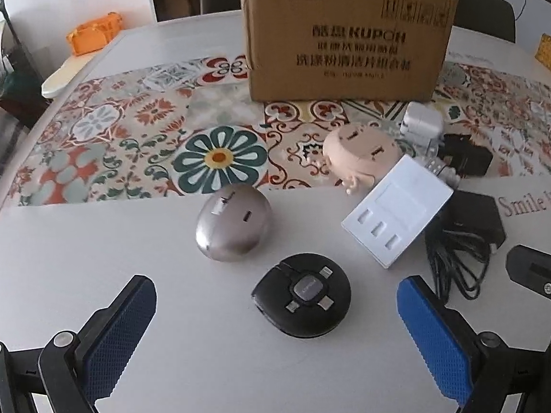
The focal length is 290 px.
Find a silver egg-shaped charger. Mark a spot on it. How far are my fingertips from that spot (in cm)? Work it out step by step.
Where the fingertips would meet: at (276, 271), depth ~ 13.1 cm
Silver egg-shaped charger: at (233, 221), depth ~ 19.5 cm
Ahead = object depth - fingertip depth = 19.5 - 13.1 = 6.4 cm
Right of the fingertips ~ -2.9 cm
Down from the fingertips ~ -1.7 cm
Total distance = sqrt(ahead**2 + right**2 + down**2) = sqrt(6.4**2 + (-2.9)**2 + (-1.7)**2) = 7.2 cm
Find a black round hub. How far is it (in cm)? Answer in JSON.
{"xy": [303, 300], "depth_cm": 16.0}
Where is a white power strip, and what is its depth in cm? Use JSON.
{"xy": [400, 219], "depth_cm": 19.3}
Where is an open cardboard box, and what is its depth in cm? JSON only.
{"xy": [349, 30], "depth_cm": 26.4}
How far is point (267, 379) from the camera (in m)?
0.153
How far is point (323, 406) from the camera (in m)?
0.140
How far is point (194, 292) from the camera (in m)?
0.191
